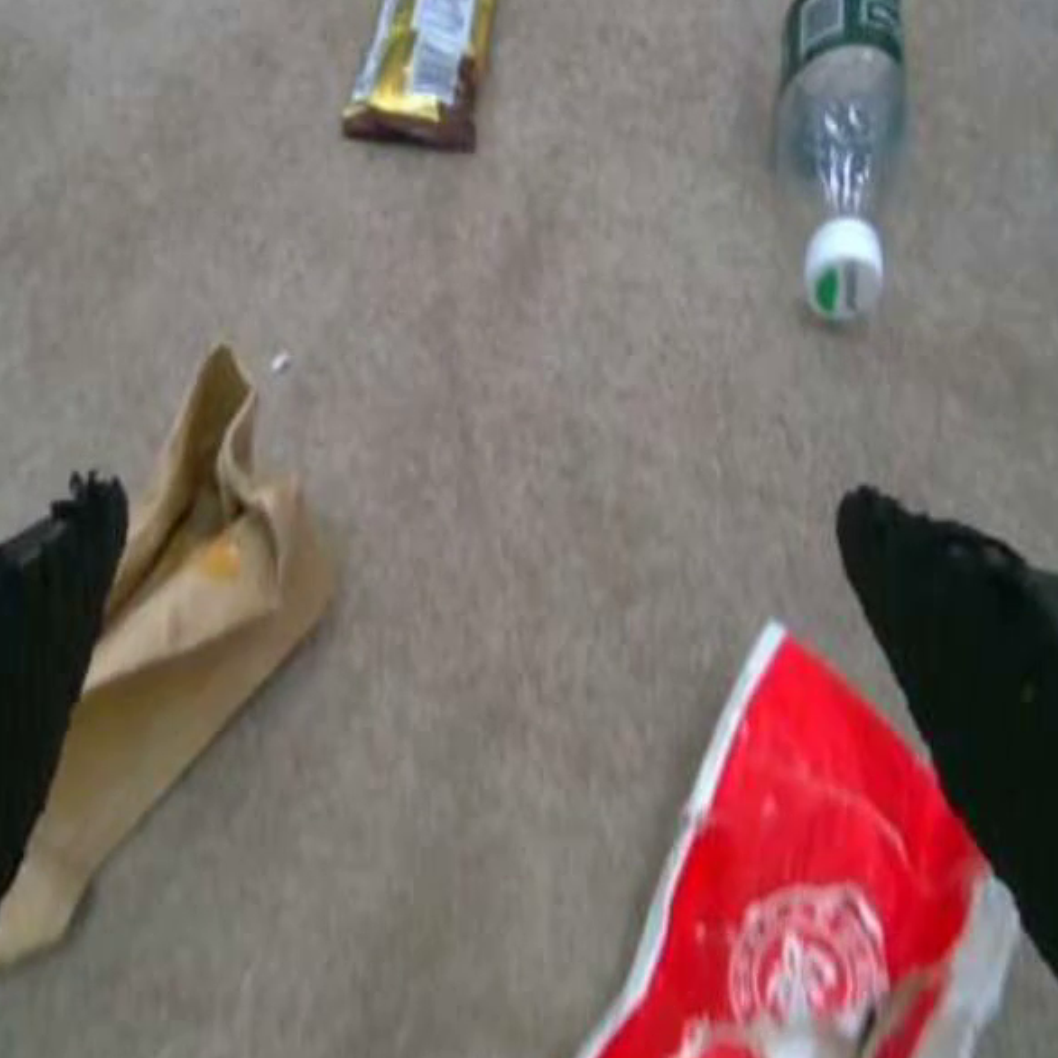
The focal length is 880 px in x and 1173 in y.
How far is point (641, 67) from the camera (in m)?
0.512
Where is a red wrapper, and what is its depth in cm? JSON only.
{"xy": [813, 874], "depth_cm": 24.9}
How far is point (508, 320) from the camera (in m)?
0.413
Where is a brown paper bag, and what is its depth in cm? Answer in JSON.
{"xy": [170, 641], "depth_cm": 26.7}
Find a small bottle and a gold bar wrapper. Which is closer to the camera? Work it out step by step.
Small bottle: pixel (840, 118), depth ≈ 41.5 cm
Gold bar wrapper: pixel (426, 26), depth ≈ 49.7 cm
Compare the depths: 41.5 < 49.7
Closer to the camera: small bottle
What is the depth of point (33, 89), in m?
0.508
